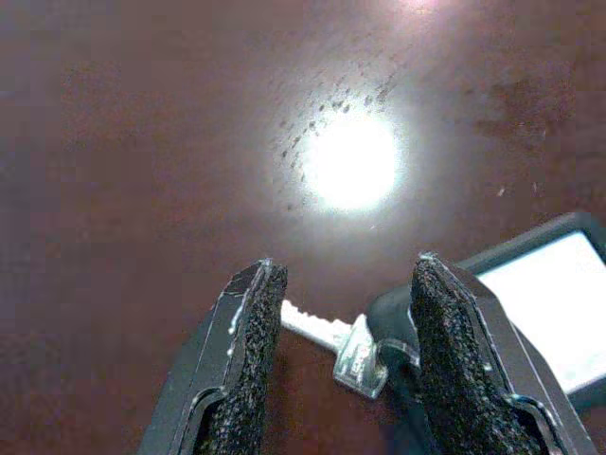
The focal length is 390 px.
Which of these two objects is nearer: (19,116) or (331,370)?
(331,370)

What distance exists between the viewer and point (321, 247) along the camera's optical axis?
0.510ft

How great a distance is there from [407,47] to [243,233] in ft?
0.391

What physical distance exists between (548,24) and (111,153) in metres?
0.217

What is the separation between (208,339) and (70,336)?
113 mm

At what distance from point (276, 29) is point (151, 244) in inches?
4.86

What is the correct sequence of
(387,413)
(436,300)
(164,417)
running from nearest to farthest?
(164,417)
(436,300)
(387,413)

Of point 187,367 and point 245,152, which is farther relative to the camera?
point 245,152

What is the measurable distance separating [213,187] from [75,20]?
135mm

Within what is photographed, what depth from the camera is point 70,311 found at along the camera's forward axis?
0.520 ft

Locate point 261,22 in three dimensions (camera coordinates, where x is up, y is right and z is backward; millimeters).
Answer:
(106, -23, -198)

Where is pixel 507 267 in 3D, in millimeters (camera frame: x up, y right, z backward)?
(-14, 70, -134)

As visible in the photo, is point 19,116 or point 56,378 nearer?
point 56,378

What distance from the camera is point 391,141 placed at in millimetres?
171

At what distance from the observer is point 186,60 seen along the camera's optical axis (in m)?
0.193

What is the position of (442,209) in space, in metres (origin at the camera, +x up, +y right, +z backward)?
(0.007, 0.056, -0.156)

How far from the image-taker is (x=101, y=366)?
5.89 inches

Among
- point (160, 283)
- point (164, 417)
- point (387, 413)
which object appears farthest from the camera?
point (160, 283)

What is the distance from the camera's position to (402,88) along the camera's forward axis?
0.178 metres

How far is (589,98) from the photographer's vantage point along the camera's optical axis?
16.7cm

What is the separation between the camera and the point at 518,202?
154mm

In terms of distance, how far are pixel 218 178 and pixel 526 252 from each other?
0.415 feet

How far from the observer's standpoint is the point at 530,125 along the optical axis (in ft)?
0.545
